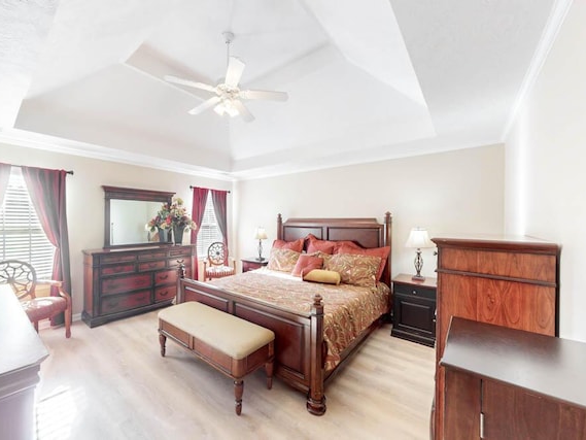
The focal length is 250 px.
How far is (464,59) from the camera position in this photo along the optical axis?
164 centimetres

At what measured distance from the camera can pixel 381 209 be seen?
4073mm

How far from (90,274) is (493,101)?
5.10 m

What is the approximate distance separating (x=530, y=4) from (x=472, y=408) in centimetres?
171

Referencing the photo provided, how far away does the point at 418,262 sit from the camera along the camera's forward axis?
3576 mm

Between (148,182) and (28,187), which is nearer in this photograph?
(28,187)

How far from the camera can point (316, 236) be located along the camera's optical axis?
4.57m

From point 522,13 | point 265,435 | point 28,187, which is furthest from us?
point 28,187

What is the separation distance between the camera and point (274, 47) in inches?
108

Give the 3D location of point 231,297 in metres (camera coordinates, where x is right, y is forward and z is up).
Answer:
(-0.67, 2.69, -0.82)

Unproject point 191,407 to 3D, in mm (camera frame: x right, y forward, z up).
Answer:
(-836, 2036, -1526)

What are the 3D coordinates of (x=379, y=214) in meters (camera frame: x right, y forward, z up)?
(1.36, 4.10, 0.08)

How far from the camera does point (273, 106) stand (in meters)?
3.74

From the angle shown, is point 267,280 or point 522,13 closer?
point 522,13

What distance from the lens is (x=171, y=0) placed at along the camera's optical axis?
2.01 m

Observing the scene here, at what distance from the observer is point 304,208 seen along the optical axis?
193 inches

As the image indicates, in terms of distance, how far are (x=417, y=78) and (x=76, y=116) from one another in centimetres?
394

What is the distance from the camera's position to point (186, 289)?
3.17m

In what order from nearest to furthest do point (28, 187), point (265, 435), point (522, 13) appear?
point (522, 13), point (265, 435), point (28, 187)

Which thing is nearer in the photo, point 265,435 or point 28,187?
point 265,435

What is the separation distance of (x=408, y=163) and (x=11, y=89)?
4.41m

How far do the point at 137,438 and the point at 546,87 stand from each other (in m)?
3.45

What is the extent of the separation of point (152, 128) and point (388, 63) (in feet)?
11.0
